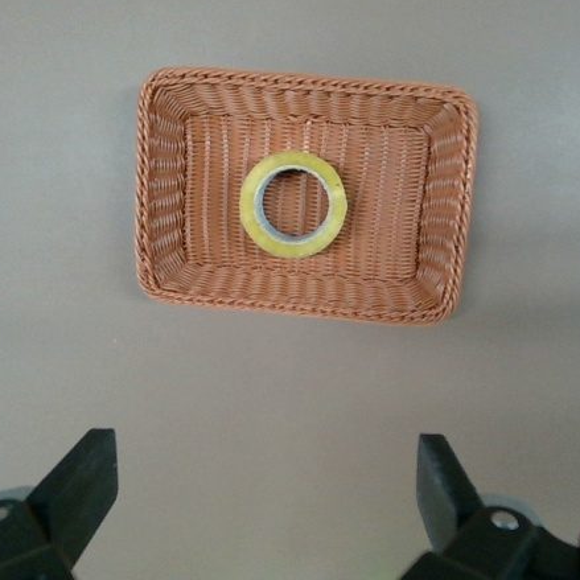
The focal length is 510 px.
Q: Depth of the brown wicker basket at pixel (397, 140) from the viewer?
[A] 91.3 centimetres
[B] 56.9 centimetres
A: B
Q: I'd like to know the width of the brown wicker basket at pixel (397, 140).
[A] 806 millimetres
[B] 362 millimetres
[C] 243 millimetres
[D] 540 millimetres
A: C
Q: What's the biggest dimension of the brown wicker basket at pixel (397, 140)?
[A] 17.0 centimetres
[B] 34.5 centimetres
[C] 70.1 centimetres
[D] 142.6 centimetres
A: B
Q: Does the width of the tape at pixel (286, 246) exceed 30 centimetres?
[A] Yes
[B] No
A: B
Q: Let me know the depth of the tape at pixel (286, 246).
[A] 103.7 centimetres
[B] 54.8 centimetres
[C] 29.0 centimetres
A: B
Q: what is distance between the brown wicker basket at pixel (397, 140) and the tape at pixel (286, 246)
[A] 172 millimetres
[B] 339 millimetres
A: A
